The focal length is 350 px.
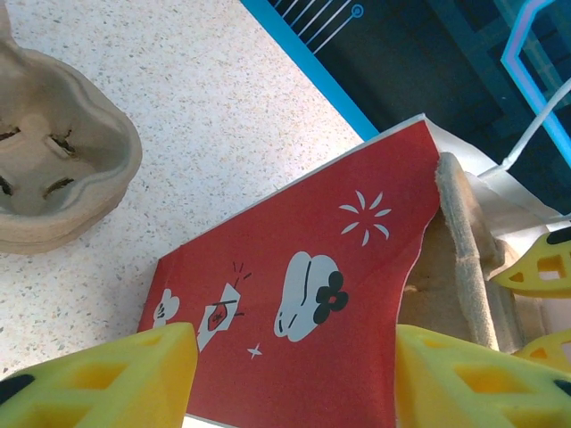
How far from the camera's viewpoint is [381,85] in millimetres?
554

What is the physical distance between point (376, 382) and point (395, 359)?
0.033ft

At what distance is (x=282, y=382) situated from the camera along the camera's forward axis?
4.52 inches

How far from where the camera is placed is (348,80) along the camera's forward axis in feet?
1.880

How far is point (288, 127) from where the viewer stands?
0.467 meters

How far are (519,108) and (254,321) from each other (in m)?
0.533

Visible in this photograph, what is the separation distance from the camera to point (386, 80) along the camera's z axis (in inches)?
21.50

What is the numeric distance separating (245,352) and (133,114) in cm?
28.8

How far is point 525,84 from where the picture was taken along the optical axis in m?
0.469

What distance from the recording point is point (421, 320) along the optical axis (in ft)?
0.390

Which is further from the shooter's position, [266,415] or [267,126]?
[267,126]

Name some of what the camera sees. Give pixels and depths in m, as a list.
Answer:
- spare carrier (53, 152): 0.236 m

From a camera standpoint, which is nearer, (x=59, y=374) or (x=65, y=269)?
(x=59, y=374)

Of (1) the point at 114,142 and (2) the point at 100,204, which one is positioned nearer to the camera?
(2) the point at 100,204

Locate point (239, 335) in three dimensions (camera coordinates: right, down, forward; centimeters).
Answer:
(-1.9, 5.0, 14.1)

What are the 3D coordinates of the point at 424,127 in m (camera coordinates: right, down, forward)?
(0.048, -0.029, 0.119)

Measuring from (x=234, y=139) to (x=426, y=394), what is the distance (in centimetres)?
36.9

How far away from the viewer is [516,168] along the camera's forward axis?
553 mm
